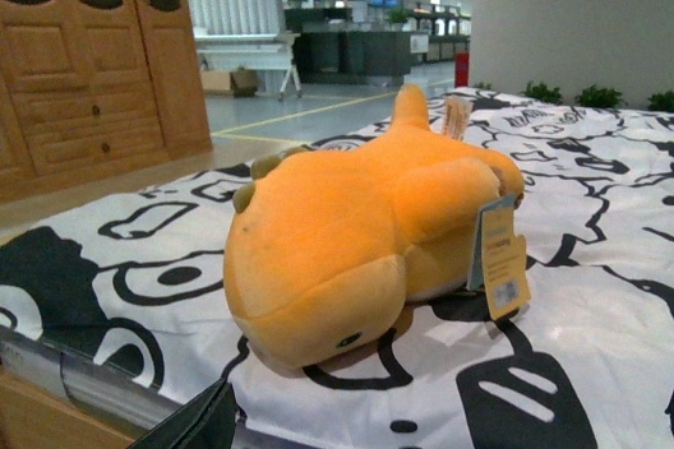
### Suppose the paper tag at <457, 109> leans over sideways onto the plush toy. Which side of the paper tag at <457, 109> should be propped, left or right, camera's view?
left

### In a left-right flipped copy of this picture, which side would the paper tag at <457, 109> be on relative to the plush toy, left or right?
left

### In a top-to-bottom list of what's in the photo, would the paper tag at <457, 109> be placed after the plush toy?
no

